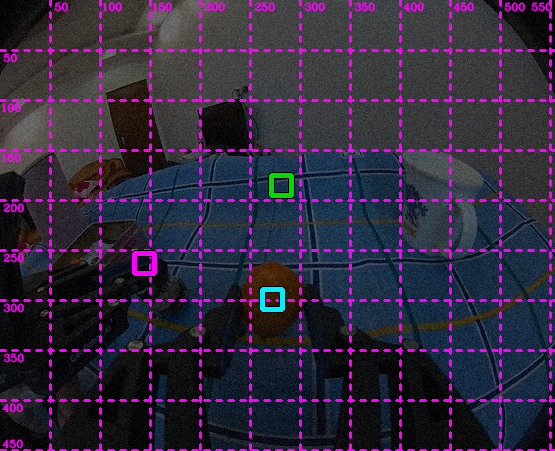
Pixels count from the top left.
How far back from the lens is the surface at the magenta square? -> Depth: 14.5 cm.
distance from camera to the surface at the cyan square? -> Approximately 10.0 cm.
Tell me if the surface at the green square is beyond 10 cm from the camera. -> Yes
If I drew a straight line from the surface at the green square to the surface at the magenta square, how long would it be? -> approx 21.7 cm
